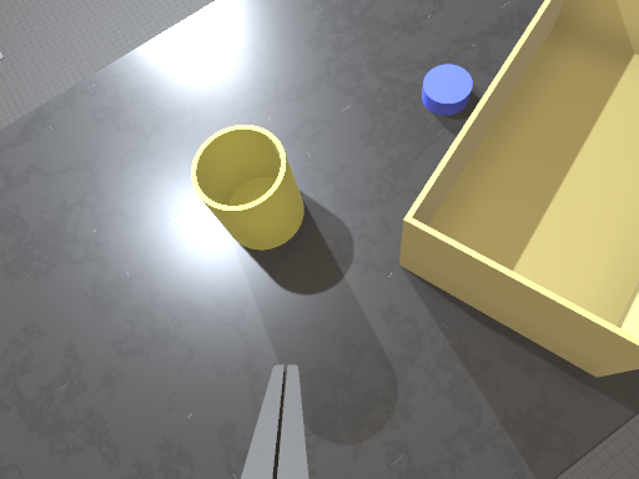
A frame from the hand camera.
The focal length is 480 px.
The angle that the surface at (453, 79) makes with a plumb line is 90 degrees.
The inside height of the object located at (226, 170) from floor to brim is 3.4 in.
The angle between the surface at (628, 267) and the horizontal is 0 degrees.
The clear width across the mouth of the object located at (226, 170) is 2.9 in.
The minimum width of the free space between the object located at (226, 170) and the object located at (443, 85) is 6.5 in.
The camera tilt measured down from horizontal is 68 degrees.
